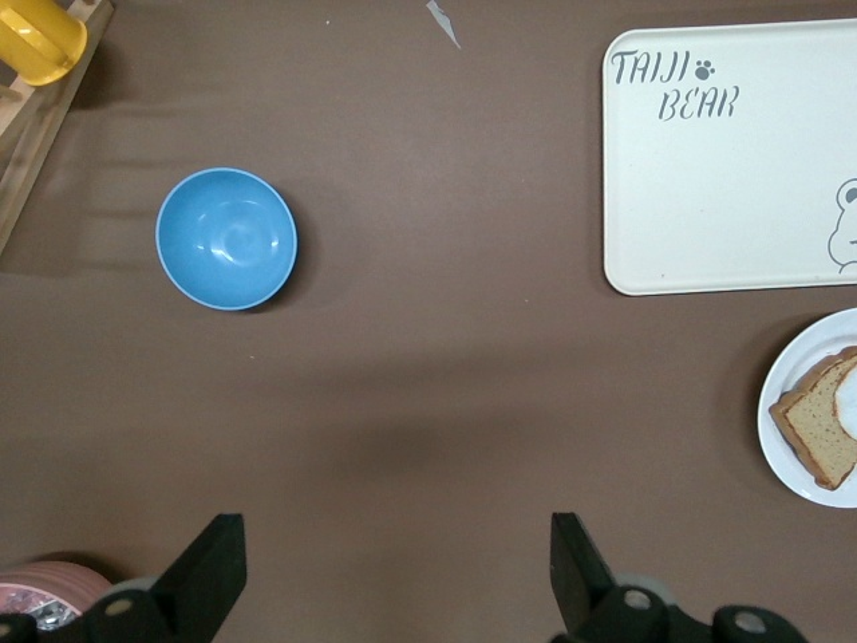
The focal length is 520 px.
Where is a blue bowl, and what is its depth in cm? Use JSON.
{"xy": [224, 233], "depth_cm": 52.9}
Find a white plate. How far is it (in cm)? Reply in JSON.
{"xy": [828, 335], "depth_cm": 54.9}
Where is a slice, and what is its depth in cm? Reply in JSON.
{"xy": [805, 414], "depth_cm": 54.0}
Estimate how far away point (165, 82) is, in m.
0.520
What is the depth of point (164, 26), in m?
0.513
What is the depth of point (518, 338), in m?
0.560
